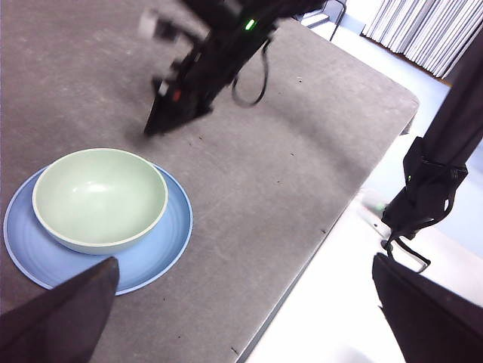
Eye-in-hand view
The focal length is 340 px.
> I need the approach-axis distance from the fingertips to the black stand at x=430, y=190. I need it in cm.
Something like 34.3 cm.
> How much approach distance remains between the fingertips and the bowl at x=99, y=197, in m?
That'd be 0.305 m.
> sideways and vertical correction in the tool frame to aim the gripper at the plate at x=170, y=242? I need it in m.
To center the plate at x=170, y=242 on the tool axis, the gripper moves 0.096 m left and 0.146 m down.
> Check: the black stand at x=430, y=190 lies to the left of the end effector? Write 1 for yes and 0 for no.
0
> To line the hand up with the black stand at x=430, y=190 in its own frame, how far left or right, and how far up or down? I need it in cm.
Move the gripper 25.5 cm right and 10.9 cm down.
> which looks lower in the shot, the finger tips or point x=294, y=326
In the shot, point x=294, y=326 appears lower than the finger tips.
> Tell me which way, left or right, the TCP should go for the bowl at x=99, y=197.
Left for the bowl at x=99, y=197.
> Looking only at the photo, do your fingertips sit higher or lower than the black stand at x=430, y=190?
The fingertips are lower in the photo.
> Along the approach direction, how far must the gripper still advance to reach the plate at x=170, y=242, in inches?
10.4 in along the approach axis.
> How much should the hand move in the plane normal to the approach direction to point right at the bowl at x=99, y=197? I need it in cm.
In gripper coordinates, pointing the fingers straight at the bowl at x=99, y=197 calls for a shift of 19.3 cm left and 10.3 cm down.
